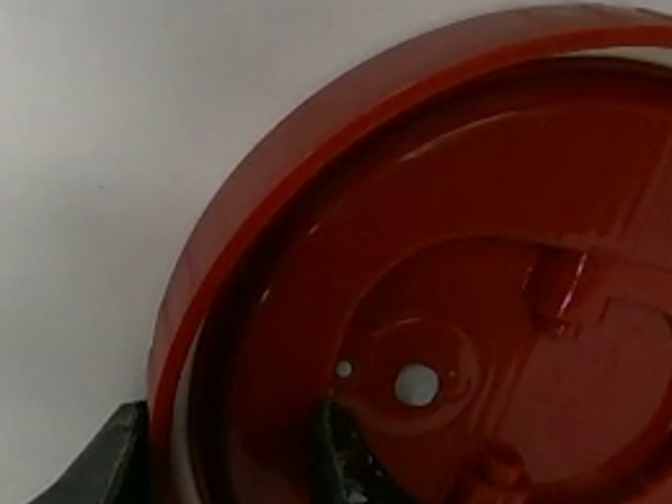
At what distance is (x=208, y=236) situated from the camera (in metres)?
0.130

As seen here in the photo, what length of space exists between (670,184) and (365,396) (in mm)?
49

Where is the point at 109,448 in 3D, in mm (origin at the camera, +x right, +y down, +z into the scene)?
(-27, 24, 119)

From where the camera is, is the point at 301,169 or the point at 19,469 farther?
the point at 19,469

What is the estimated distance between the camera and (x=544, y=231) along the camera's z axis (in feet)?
0.445

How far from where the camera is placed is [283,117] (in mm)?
135

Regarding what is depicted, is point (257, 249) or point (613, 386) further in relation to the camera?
point (613, 386)

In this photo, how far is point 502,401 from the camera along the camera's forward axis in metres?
0.146

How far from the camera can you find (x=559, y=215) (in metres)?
0.135

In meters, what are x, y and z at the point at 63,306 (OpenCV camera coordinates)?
(-0.038, 0.007, 0.137)

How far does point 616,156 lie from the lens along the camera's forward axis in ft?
0.439

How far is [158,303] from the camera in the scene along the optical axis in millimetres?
141

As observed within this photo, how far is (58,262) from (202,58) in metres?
0.034

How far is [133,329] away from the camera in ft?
0.462

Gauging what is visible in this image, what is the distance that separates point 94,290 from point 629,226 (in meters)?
0.073
